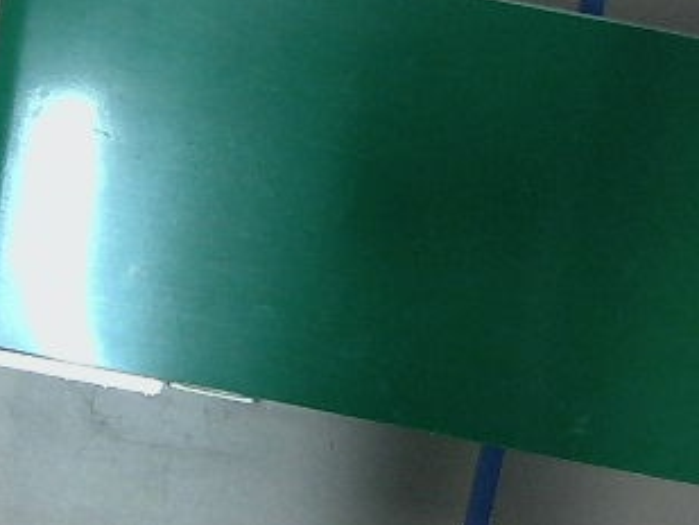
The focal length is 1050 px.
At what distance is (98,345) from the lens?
0.362 meters

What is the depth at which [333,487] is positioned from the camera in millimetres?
447

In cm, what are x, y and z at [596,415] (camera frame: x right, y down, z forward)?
(8.4, 5.2, 37.0)

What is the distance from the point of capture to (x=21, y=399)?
0.436 meters

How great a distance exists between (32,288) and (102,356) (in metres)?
0.034

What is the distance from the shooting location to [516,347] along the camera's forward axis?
0.366 metres

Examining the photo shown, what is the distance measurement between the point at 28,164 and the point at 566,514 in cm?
26.3

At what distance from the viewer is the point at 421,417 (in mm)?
368

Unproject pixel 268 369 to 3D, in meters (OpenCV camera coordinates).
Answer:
(-0.028, 0.037, 0.364)

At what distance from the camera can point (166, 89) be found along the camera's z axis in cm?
34.7

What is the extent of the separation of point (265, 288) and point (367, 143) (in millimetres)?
61

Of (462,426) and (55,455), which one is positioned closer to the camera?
(462,426)

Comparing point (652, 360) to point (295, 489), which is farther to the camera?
point (295, 489)

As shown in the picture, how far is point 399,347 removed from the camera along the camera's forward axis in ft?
1.195

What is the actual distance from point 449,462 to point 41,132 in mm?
217

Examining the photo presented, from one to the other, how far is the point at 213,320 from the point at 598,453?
140 millimetres

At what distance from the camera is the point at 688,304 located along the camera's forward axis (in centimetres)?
36.6

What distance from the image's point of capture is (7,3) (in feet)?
1.116

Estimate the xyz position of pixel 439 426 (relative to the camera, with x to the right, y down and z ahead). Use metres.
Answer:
(0.031, 0.056, 0.368)

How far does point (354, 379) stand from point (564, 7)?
0.556ft

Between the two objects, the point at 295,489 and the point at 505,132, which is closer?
the point at 505,132
